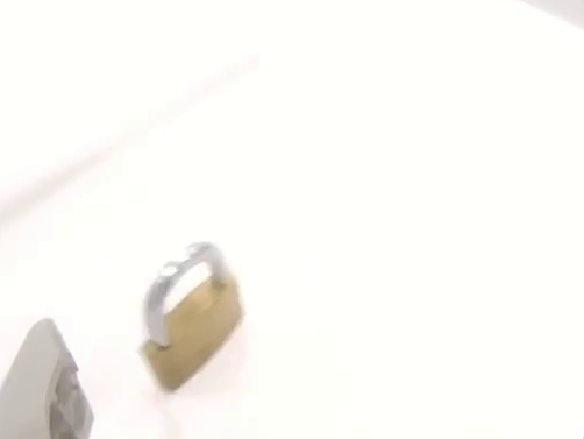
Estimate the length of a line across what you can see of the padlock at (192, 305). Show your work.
Real span: about 4.6 cm
Edge pixels: (144, 357), (227, 269)
Apparent span = sqrt((227 - 144)^2 + (357 - 269)^2) = 121 px
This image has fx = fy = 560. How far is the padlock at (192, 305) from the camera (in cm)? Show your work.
Depth = focal length * real span / apparent span = 560 * 4.6 / 121 = 21.3 cm
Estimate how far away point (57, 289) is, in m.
0.238
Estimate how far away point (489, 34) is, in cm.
35.8
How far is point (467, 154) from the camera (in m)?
0.308
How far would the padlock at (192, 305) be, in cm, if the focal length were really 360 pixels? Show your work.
Depth = focal length * real span / apparent span = 360 * 4.6 / 121 = 13.7 cm
